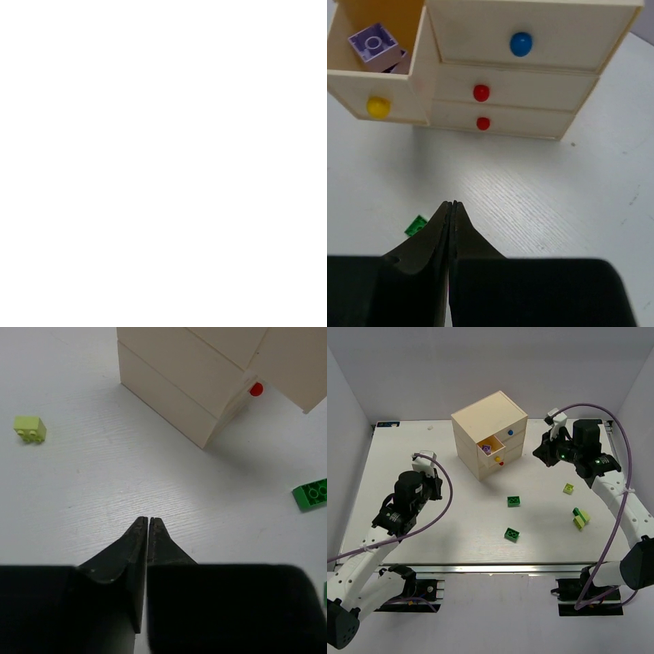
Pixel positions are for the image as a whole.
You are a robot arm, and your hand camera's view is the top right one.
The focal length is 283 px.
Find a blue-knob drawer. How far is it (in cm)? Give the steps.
Position in the image: (521, 43)
Endpoints: (437, 36), (623, 36)
Size in pixels = 623 − 437 = 186 px
Actual size ≈ 15.3 cm
Depth = focal length × actual size ÷ size in pixels = 283 × 15.3 ÷ 186 = 23.3 cm
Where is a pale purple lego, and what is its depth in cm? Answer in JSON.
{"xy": [374, 43], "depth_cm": 24.3}
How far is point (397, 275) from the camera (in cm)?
4.2
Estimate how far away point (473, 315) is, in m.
0.030
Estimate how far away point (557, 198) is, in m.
0.397
